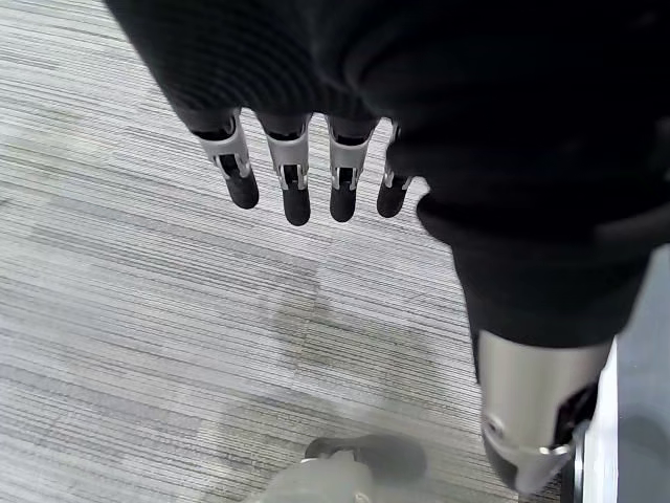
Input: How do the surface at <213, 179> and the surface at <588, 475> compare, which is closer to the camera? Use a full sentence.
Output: Comparing the surface at <213, 179> and the surface at <588, 475>, the smaller distance from the camera belongs to the surface at <588, 475>.
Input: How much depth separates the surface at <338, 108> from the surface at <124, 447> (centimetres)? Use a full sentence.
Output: Seen from the camera, the surface at <124, 447> lies further off than the surface at <338, 108> by about 38.7 cm.
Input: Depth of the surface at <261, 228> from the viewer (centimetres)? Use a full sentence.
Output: The surface at <261, 228> sits 58.6 cm from the camera.
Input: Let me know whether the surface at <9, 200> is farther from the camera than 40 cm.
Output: yes
